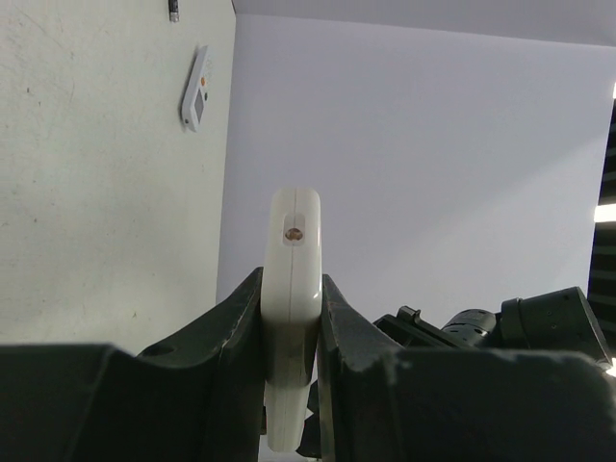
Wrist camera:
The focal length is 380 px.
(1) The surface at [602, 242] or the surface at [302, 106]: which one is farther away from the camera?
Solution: Comparing how far the surface at [602, 242] and the surface at [302, 106] are from the camera, the farther is the surface at [602, 242].
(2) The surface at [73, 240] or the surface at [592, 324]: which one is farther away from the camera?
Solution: Comparing how far the surface at [73, 240] and the surface at [592, 324] are from the camera, the farther is the surface at [73, 240].
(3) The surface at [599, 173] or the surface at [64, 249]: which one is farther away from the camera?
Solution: Comparing how far the surface at [599, 173] and the surface at [64, 249] are from the camera, the farther is the surface at [599, 173].
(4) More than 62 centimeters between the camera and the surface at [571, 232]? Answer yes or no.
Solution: Yes
